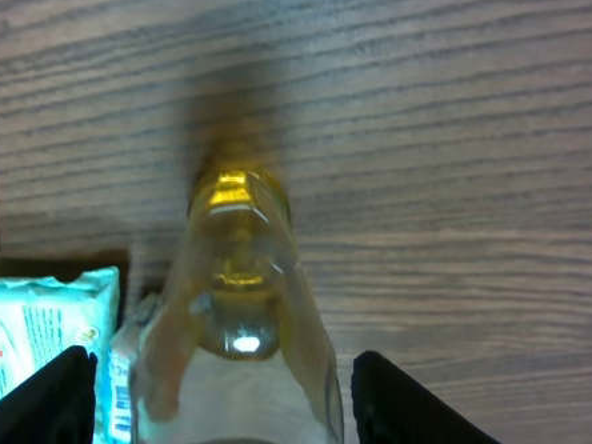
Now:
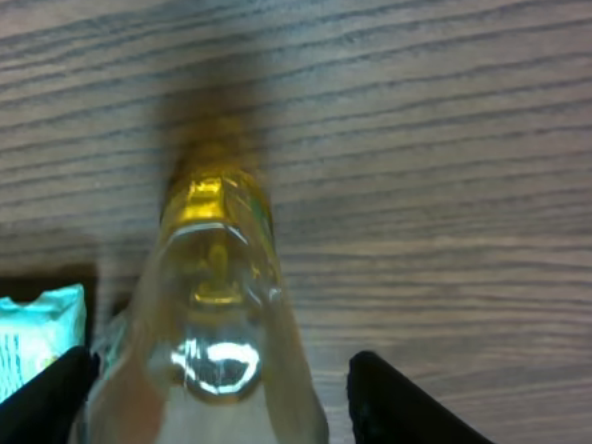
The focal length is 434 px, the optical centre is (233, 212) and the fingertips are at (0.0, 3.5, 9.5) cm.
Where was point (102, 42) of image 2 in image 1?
[140, 50]
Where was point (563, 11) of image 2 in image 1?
[558, 22]
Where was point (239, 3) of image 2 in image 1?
[262, 15]
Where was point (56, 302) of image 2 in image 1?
[95, 281]
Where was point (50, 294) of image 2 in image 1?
[89, 274]
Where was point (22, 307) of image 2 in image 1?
[65, 285]
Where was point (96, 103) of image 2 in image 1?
[133, 104]
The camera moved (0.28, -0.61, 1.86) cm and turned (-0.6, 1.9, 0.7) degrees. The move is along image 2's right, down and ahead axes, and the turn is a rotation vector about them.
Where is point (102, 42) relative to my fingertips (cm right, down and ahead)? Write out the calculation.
In image 1: (140, 50)
Lens distortion: small
Without the rotation = (140, 50) rotated by (0.6, -1.9, -0.7) degrees = (122, 45)
Parallax in x = 122 − 102 = 20 px
Pixels from centre = 122 − 233 = -111 px
Depth = (focal length × move right − pixels from centre × move ahead) ÷ parallax = (434 × 0.28 − (-111) × 1.86) ÷ 20 = (121.52 − (-206.46)) ÷ 20 = 327.98 ÷ 20 = 16.4 cm
Right of the camera = (x − centre x) × depth ÷ focal length = (102 − 233) × 16.4 ÷ 434 = -5.0 cm
Down from the camera = (y − centre y) × depth ÷ focal length = (42 − 212) × 16.4 ÷ 434 = -6.4 cm
Offset = (right, down, depth) − fingertips = (-5.0, -6.4, 16.4) − (0.0, 3.5, 9.5) = (-5.0, -9.9, 6.9) cm
Between the fingers? no
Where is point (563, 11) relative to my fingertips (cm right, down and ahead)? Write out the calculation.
In image 1: (558, 22)
Lens distortion: small
Without the rotation = (558, 22) rotated by (0.6, -1.9, -0.7) degrees = (535, 17)
Parallax in x = 535 − 563 = -28 px
Pixels from centre = 535 − 233 = 302 px
Depth = (focal length × move right − pixels from centre × move ahead) ÷ parallax = (434 × 0.28 − 302 × 1.86) ÷ (-28) = (121.52 − 561.72) ÷ (-28) = -440.2 ÷ (-28) = 15.7 cm
Right of the camera ≈ 12.1 cm
Down from the camera ≈ -7.4 cm
Offset = (right, down, depth) − fingertips = (12.1, -7.4, 15.7) − (0.0, 3.5, 9.5) = (12.1, -10.9, 6.2) cm
Between the fingers? no
